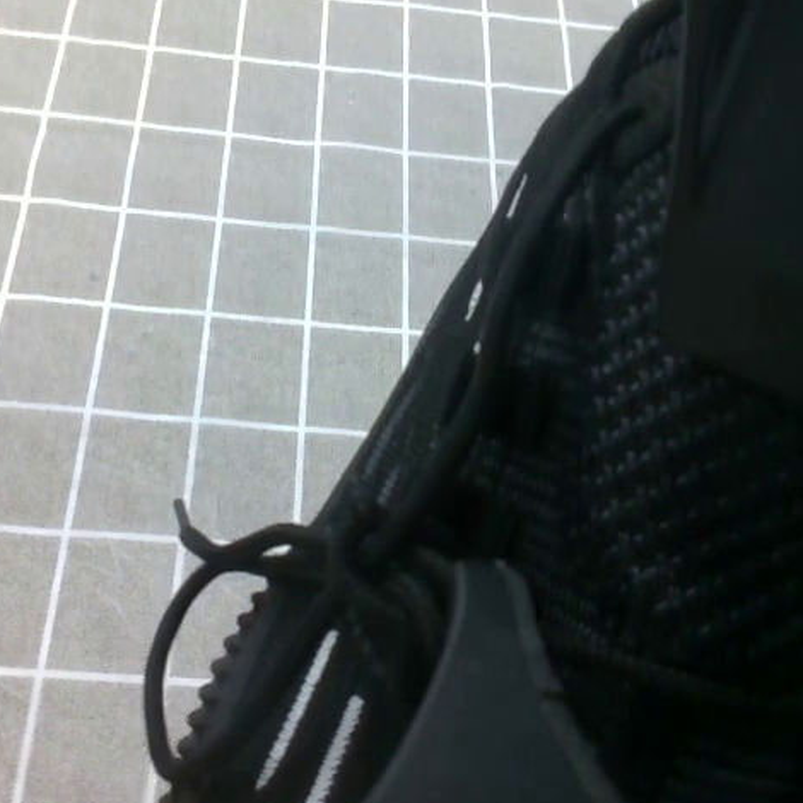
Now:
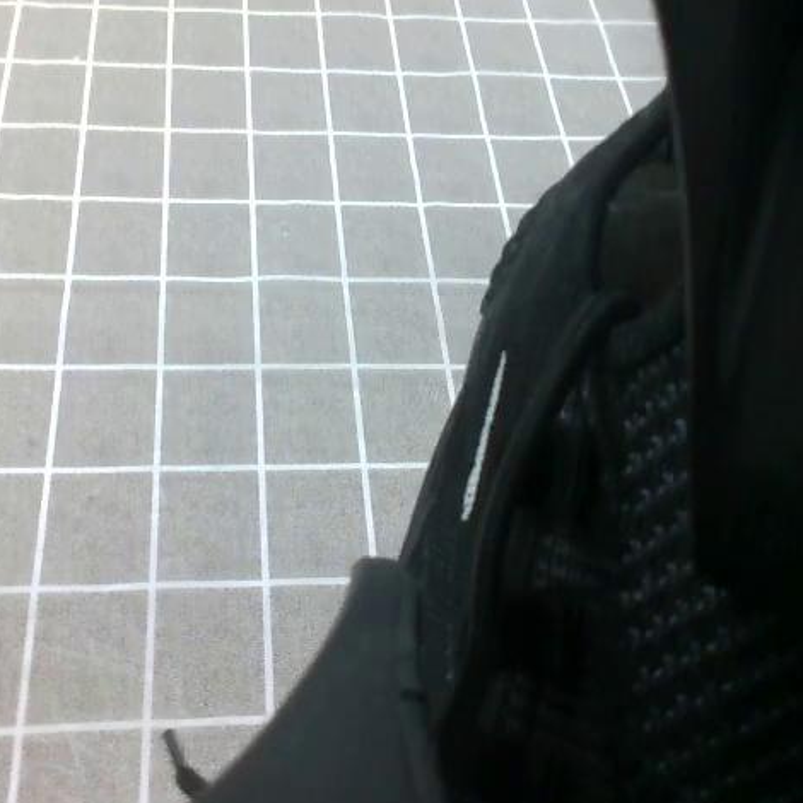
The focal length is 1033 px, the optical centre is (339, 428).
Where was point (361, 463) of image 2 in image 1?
[402, 329]
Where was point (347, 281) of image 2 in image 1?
[408, 154]
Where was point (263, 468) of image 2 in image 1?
[309, 325]
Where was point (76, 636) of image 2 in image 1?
[122, 457]
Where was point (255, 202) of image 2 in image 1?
[325, 67]
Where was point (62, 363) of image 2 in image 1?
[126, 205]
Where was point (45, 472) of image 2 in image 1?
[104, 306]
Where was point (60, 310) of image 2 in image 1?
[128, 155]
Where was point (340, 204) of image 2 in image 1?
[409, 77]
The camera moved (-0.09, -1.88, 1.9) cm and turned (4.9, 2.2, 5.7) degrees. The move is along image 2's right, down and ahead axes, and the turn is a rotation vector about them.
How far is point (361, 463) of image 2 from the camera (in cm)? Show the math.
Match in image 1: (402, 329)
Lens distortion: small
With the camera's turn undone = (402, 329) rotated by (-4.9, -2.2, -5.7) degrees = (356, 414)
Disparity in y = 414 - 463 = -49 px
Pixels from centre = 414 - 428 = -14 px
Depth = (focal length × move down - pixels from centre × move ahead) / disparity = (1033 × (-1.88) - (-14) × 1.9) / (-49) = (-1942.04 - (-26.6)) / (-49) = -1915.44 / (-49) = 39.1 cm
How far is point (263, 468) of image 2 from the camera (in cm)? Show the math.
Match in image 1: (309, 325)
Lens distortion: small
With the camera's turn undone = (309, 325) rotated by (-4.9, -2.2, -5.7) degrees = (264, 419)
Disparity in y = 419 - 468 = -49 px
Pixels from centre = 419 - 428 = -9 px
Depth = (focal length × move down - pixels from centre × move ahead) / disparity = (1033 × (-1.88) - (-9) × 1.9) / (-49) = (-1942.04 - (-17.1)) / (-49) = -1924.94 / (-49) = 39.3 cm
